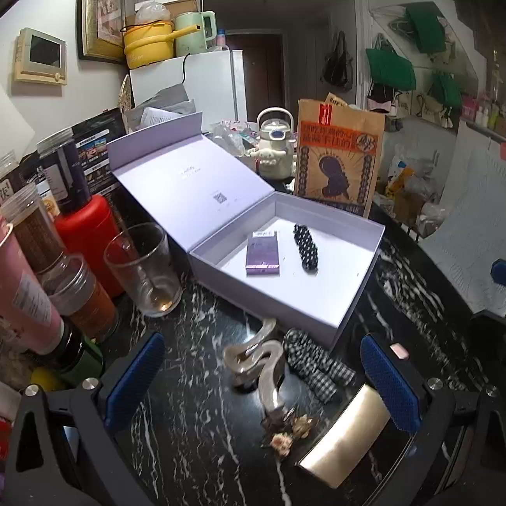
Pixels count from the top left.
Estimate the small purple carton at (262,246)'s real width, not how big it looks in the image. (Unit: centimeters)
5.0 cm
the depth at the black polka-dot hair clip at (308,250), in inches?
14.4 in
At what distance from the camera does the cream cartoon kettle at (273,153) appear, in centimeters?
55.3 cm
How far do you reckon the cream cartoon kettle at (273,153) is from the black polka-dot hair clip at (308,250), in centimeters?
31.9 cm
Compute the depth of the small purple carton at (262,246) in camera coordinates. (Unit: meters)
0.389 m
